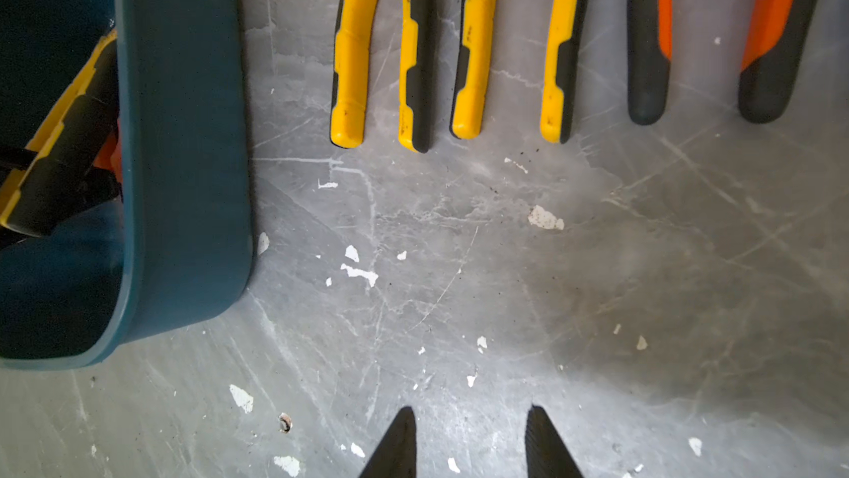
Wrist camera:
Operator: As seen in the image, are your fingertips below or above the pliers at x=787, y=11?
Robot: below
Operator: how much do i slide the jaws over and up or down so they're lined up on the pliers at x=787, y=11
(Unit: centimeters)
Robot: right: 9.8 cm, then up: 9.8 cm
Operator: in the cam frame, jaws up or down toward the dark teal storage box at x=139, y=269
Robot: up
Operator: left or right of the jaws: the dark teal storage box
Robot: left
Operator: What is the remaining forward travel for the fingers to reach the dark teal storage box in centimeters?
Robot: approximately 5.6 cm
